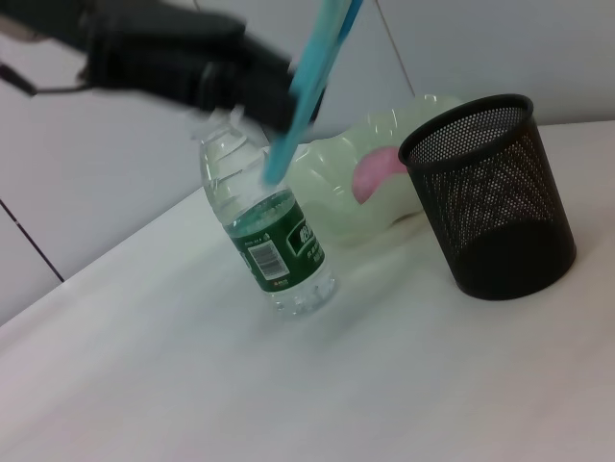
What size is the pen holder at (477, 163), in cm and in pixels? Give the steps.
True span ~ 12.9 cm
Edge pixels: (458, 107), (516, 296)
Apparent span = sqrt((516 - 458)**2 + (296 - 107)**2) = 198 px
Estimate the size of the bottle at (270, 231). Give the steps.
True span ~ 16.2 cm
Edge pixels: (207, 129), (318, 307)
Apparent span = sqrt((318 - 207)**2 + (307 - 129)**2) = 210 px
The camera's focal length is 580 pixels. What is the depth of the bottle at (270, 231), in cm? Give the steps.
Depth = focal length * true span / apparent span = 580 * 16.2 / 210 = 44.7 cm
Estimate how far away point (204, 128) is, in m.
0.408
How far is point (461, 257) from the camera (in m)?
0.369
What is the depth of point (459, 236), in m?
0.359
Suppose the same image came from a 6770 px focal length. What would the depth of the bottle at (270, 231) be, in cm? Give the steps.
Depth = focal length * true span / apparent span = 6770 * 16.2 / 210 = 522.3 cm
